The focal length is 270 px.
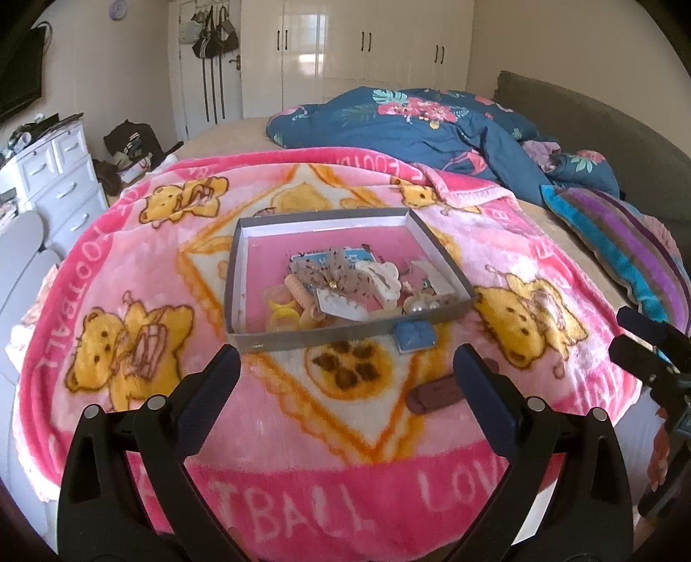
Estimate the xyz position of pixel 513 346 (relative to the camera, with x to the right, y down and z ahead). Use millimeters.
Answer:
(218, 93, 288)

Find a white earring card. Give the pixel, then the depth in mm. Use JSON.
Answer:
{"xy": [345, 308], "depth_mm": 288}

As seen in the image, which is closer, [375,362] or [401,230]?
[375,362]

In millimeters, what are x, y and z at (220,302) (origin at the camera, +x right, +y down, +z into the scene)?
(-162, 35, 319)

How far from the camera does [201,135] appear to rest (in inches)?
42.27

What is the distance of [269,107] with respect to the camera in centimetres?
215.7

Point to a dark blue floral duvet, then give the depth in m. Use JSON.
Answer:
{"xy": [415, 124], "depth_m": 0.596}

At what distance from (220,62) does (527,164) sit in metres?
3.233

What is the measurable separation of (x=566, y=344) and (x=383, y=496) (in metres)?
0.330

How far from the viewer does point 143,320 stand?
279mm

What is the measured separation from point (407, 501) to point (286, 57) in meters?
2.860

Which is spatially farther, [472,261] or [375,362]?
[472,261]

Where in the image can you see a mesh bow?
(332, 272)

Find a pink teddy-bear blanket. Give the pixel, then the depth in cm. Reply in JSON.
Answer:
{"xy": [130, 268], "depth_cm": 33.5}

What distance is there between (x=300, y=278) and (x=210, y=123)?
131.12 inches

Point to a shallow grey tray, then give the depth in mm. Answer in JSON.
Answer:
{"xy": [320, 336], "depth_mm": 274}

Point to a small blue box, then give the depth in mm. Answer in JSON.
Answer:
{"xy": [413, 334], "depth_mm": 278}

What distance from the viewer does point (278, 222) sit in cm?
42.0

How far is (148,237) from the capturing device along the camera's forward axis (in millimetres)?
391

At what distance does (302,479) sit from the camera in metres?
0.174

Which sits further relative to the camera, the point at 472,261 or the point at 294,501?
the point at 472,261

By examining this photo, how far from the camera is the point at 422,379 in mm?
259

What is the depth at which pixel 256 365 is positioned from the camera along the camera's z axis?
25.7 cm
